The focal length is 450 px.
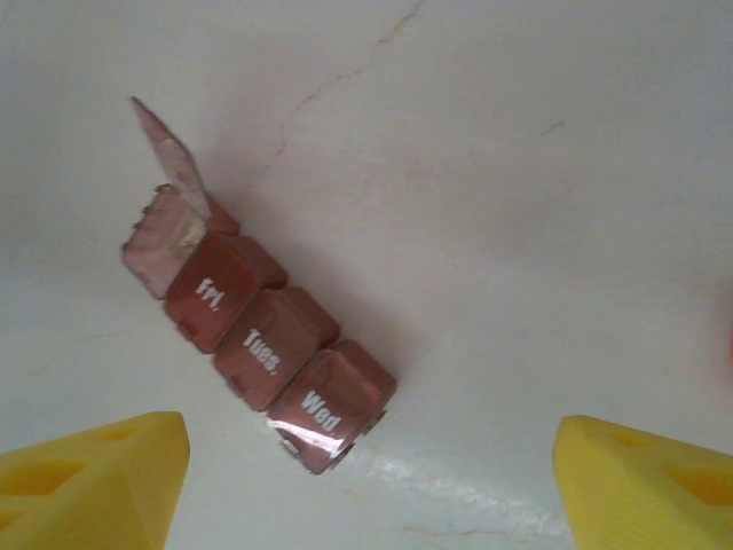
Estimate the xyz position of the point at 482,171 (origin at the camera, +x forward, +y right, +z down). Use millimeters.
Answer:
(147, 39, -34)

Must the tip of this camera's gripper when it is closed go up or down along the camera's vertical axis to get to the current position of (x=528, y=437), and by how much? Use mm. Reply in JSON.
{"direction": "down", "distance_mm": 20}

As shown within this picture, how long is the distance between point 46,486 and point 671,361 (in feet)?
0.509

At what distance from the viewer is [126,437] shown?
0.078 meters

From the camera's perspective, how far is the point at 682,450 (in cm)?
7.5

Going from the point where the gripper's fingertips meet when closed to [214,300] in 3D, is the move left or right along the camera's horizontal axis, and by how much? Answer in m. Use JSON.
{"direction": "left", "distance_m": 0.055}

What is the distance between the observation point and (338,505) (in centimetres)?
17.5

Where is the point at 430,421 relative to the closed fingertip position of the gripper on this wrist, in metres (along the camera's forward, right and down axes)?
(0.066, 0.022, 0.018)

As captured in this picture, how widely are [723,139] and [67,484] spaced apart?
169 mm

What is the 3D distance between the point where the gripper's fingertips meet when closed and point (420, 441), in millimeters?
75

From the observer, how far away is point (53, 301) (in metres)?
0.222

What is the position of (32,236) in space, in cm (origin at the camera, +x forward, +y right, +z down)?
(22.3, -16.6, -1.9)

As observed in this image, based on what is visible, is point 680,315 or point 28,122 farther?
point 28,122

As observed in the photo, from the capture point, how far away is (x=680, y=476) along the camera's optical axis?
6.9 cm

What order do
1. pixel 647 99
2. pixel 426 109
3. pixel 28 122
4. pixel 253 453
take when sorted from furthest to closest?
pixel 28 122, pixel 253 453, pixel 426 109, pixel 647 99

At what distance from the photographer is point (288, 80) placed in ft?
0.553

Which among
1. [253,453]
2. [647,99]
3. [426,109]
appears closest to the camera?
[647,99]

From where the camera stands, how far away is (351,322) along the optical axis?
0.167 meters

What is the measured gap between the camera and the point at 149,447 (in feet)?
0.261

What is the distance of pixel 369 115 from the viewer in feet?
0.521

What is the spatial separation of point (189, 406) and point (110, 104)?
138 millimetres

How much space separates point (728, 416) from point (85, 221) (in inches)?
10.18

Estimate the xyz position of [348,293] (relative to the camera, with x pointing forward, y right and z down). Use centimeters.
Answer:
(16.7, -0.6, 0.7)

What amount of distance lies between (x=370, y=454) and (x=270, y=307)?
68mm

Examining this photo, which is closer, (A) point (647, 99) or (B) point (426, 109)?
(A) point (647, 99)

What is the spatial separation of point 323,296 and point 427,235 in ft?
0.150
